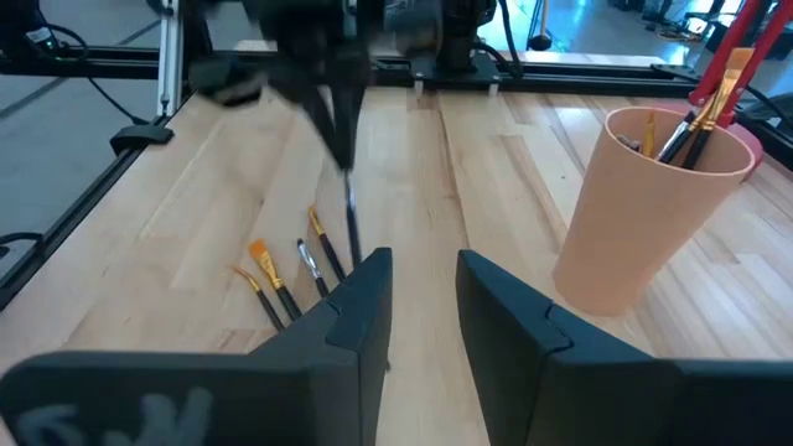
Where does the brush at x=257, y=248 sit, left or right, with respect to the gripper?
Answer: left
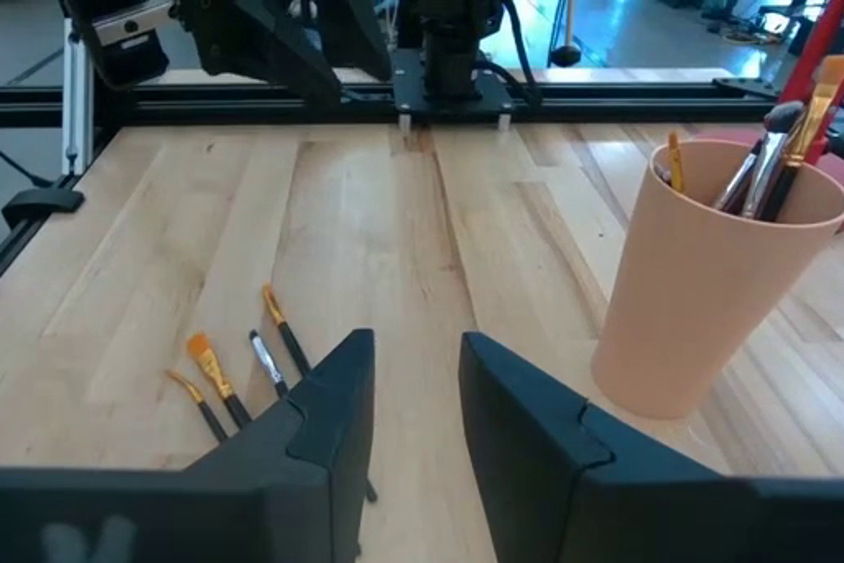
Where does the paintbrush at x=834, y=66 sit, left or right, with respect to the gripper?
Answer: right
